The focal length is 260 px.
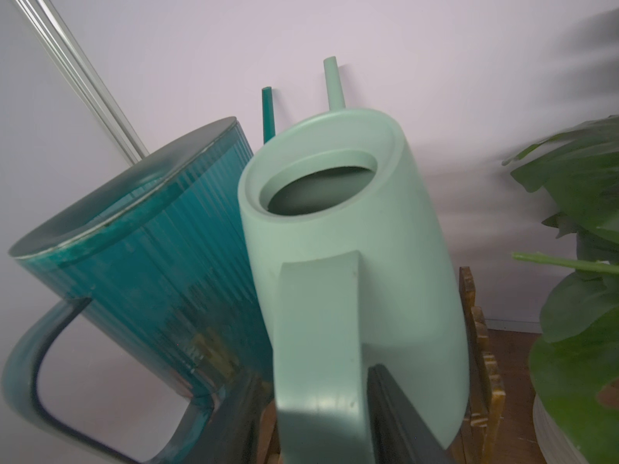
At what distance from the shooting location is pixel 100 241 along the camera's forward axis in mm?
120

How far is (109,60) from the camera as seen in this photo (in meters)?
0.396

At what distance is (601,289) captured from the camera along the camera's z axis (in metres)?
0.156

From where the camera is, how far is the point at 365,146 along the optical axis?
0.115 meters

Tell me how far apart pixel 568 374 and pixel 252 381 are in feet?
0.534

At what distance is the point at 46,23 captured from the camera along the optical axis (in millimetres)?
373

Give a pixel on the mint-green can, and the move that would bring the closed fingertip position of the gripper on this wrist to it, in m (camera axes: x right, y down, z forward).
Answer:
[345, 249], offset (0.014, -0.045, -0.004)

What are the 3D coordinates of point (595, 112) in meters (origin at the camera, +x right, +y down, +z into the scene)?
(0.282, -0.110, 0.262)

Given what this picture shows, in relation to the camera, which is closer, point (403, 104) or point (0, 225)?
point (403, 104)

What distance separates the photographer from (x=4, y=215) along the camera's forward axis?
349 millimetres

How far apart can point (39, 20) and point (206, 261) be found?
0.495m

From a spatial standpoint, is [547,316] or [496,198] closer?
[547,316]

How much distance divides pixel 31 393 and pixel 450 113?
0.387m

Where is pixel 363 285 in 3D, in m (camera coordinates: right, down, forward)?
(0.020, 0.018, 0.095)

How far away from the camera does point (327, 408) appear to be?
0.073m

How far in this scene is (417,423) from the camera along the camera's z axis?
0.066m

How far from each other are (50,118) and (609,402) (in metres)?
0.660

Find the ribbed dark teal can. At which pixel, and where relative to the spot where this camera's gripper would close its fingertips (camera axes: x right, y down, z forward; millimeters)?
[147,256], offset (-84, -39, 40)

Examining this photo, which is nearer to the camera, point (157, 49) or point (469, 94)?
point (469, 94)
